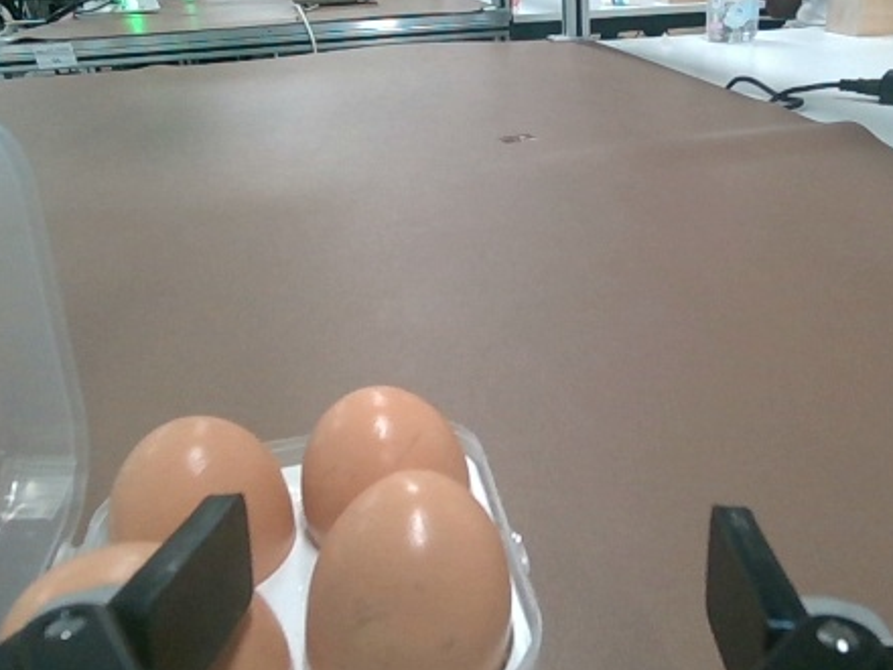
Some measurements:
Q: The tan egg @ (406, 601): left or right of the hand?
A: left
